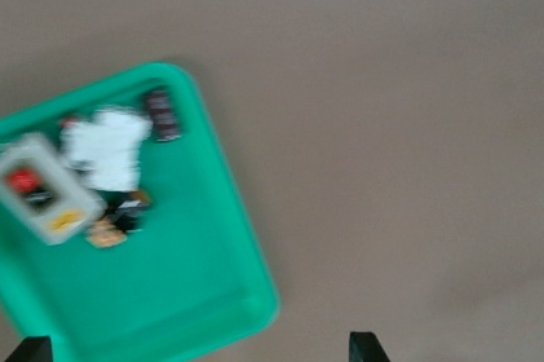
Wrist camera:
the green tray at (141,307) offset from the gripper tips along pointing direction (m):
0.40
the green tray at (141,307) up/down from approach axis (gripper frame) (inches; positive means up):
-6
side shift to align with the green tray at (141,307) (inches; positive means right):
-4
